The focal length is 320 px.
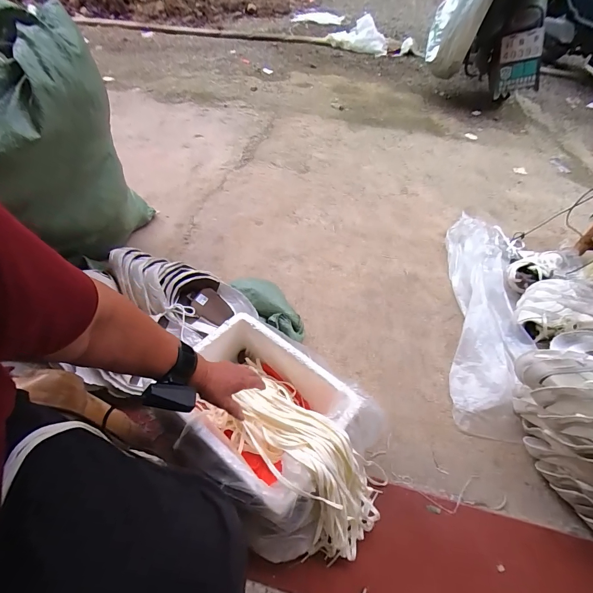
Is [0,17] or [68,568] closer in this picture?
[68,568]

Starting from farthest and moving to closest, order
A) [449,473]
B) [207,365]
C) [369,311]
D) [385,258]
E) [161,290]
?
1. [385,258]
2. [369,311]
3. [161,290]
4. [449,473]
5. [207,365]

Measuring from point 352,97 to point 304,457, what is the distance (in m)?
2.292

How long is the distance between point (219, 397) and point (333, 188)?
1182 millimetres

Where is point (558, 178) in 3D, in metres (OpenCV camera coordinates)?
(1.252, -0.562, 1.535)

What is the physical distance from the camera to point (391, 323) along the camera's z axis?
989mm

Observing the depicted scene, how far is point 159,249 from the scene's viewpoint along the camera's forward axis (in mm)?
1183

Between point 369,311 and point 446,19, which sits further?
point 446,19

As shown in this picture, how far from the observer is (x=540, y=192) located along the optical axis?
1369 millimetres

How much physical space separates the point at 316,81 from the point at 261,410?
100.14 inches

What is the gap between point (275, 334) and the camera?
716mm

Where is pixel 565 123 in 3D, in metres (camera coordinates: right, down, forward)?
(1.503, -0.969, 1.796)

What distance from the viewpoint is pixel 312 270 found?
3.689 ft

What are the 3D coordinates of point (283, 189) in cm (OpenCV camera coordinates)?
(-6.1, -49.2, 147.6)

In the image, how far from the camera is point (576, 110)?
74.62 inches

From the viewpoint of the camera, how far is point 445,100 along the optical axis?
6.585ft

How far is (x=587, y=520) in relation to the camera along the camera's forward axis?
62.4 centimetres

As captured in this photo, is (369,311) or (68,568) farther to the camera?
(369,311)

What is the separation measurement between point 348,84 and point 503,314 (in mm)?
1954

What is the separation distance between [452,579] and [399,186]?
1400 mm

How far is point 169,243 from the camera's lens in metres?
1.204

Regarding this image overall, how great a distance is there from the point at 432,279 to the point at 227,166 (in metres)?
1.101

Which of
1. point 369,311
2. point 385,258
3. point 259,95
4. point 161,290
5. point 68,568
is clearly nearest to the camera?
point 68,568
